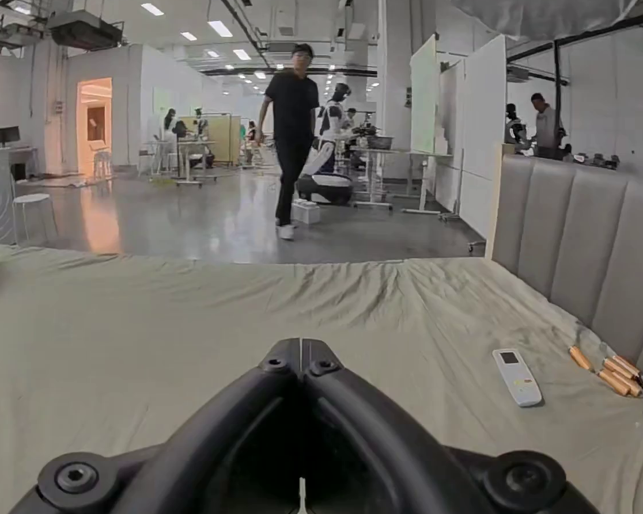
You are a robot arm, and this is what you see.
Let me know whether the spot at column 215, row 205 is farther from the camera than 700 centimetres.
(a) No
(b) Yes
(a)
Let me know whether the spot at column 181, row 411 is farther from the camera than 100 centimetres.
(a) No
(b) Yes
(a)
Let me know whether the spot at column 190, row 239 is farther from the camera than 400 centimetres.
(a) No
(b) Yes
(a)
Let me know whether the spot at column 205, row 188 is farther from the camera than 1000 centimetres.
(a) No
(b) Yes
(a)
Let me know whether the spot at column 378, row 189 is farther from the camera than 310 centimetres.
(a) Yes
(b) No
(a)
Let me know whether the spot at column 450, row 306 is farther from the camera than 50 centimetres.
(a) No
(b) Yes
(b)
